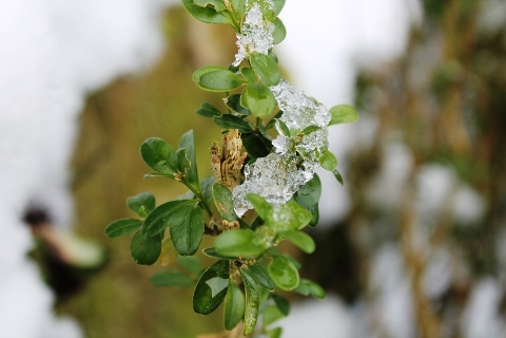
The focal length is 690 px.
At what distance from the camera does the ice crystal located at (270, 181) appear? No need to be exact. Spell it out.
nineteen centimetres

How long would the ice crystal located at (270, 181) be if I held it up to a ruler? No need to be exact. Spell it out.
two centimetres

